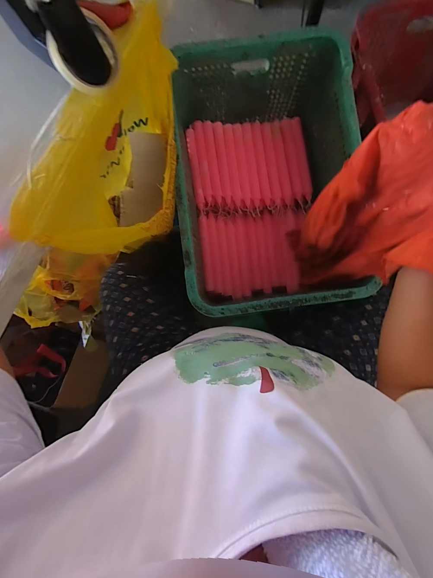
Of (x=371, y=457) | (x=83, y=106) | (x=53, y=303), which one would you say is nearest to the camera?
(x=371, y=457)

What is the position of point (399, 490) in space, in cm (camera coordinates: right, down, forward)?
(12.0, 13.3, 17.1)

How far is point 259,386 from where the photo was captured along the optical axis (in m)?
0.205

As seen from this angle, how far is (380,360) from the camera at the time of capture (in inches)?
13.86

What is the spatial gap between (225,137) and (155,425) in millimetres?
657

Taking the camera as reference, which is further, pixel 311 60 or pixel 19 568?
pixel 311 60

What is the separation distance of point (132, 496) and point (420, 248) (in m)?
0.364

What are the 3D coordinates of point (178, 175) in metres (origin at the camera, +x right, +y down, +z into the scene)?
(-0.072, -0.214, 0.488)

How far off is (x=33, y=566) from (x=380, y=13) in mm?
939

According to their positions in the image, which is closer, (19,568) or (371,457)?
(19,568)

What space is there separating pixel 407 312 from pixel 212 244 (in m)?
0.445

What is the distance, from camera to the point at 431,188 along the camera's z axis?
0.291m

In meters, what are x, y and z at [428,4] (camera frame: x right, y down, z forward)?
(0.444, -0.597, 0.543)

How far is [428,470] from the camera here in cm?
18.1

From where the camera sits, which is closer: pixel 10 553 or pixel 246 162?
pixel 10 553

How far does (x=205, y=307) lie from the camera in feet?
1.543

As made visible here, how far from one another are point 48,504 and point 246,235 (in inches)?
24.17

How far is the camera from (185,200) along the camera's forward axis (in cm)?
49.2

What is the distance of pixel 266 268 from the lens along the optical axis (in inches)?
26.98

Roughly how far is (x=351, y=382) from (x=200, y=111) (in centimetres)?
68.1

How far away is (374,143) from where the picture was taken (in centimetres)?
31.1

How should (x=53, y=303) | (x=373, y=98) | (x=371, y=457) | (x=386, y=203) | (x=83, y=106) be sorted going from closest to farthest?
(x=371, y=457)
(x=386, y=203)
(x=83, y=106)
(x=373, y=98)
(x=53, y=303)

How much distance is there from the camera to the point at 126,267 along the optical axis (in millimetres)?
599
